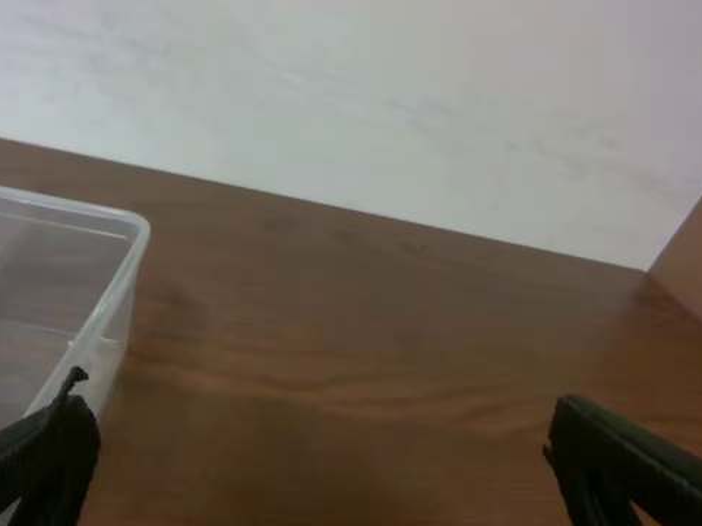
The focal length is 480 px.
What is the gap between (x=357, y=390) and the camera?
0.35m

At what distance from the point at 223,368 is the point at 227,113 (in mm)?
336

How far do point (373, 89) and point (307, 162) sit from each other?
117 millimetres

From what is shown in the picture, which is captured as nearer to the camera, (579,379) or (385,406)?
(385,406)

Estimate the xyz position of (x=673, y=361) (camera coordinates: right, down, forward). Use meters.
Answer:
(0.336, 0.103, 0.516)

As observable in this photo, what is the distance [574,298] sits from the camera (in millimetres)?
579

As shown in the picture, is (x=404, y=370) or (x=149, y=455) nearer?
(x=149, y=455)

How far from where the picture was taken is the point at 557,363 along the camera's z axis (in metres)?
0.45

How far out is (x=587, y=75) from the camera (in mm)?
566

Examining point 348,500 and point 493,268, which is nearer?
point 348,500

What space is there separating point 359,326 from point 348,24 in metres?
0.33

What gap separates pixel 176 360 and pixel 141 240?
10.2 centimetres

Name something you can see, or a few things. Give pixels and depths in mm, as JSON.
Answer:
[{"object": "pale wall", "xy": [338, 101], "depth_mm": 553}]

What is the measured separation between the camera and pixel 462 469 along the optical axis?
317 millimetres

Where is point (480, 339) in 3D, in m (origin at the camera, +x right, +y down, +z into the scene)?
(0.120, 0.072, 0.452)

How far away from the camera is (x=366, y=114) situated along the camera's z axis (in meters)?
0.56

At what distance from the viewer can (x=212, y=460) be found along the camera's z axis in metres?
0.27

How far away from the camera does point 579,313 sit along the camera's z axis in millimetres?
550
